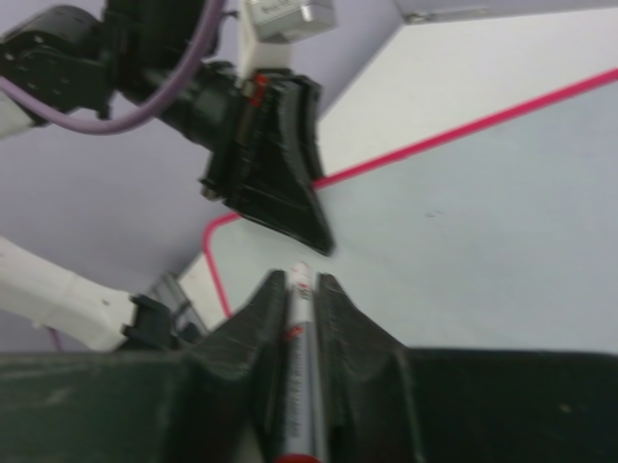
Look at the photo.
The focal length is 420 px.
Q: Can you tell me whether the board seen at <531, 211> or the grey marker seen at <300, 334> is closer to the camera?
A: grey marker
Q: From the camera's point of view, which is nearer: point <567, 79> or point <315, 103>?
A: point <315, 103>
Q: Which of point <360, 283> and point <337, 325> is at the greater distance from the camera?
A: point <360, 283>
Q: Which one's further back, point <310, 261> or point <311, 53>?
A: point <311, 53>
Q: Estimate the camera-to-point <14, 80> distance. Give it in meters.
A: 0.28
